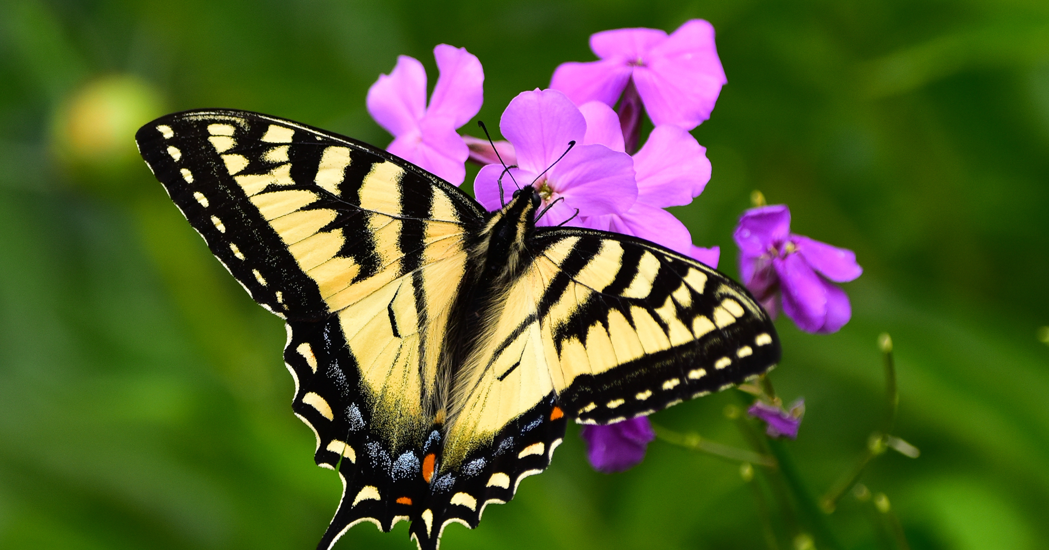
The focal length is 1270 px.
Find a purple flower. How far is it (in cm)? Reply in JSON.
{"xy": [652, 71], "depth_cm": 18.0}
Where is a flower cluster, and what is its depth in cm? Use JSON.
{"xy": [614, 171], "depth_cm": 16.7}
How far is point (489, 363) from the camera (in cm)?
18.7
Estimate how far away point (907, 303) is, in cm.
24.6
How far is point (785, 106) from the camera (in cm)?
25.4
